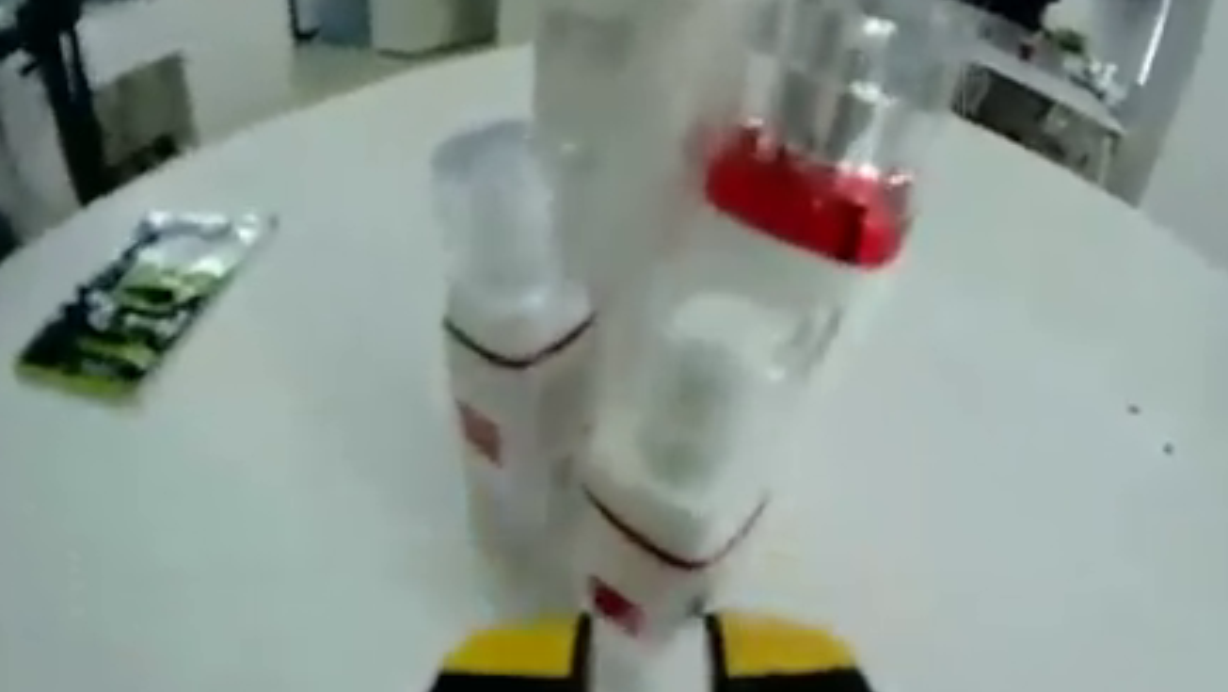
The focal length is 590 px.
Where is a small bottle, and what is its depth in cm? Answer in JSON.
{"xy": [518, 314], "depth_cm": 11.5}
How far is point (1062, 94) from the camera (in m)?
1.70
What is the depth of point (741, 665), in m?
0.08
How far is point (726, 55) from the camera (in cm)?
9.9
